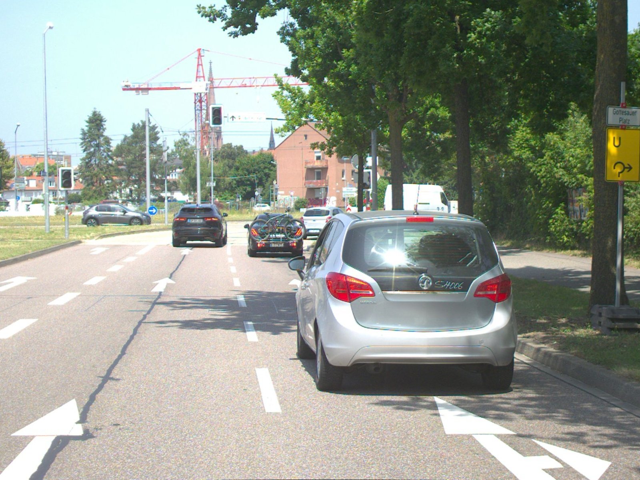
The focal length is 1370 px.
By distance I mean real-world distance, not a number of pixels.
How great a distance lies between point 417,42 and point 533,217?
2064 cm

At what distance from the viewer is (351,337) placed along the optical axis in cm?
1099

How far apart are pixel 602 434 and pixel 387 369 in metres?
1.83

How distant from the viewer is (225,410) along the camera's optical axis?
35.4ft

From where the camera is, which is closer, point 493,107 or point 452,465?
point 452,465

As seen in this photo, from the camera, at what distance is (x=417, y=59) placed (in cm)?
2557

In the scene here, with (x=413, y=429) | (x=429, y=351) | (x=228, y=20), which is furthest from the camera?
(x=228, y=20)

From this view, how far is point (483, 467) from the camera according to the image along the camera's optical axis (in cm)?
851

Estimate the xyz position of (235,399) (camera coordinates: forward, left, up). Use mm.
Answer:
(11312, 699, -1310)

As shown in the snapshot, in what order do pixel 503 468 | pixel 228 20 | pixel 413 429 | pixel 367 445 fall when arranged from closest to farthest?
pixel 503 468 < pixel 367 445 < pixel 413 429 < pixel 228 20

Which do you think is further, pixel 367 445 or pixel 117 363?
pixel 117 363

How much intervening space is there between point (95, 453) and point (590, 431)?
3650mm

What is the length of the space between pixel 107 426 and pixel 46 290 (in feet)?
52.8

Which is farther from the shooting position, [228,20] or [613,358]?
[228,20]

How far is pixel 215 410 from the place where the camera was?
1081cm

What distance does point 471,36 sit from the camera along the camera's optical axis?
985 inches

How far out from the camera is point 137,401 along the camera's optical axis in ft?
36.9

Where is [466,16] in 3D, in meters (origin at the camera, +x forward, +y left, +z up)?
(26.98, -2.88, 4.37)

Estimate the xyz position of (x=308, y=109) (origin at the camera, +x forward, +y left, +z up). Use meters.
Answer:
(48.65, 0.41, 4.61)

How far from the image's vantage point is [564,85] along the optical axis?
2472 centimetres

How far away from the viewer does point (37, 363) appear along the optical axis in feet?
45.7

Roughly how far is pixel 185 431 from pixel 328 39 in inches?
1078

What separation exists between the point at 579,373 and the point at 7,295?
13.9 m
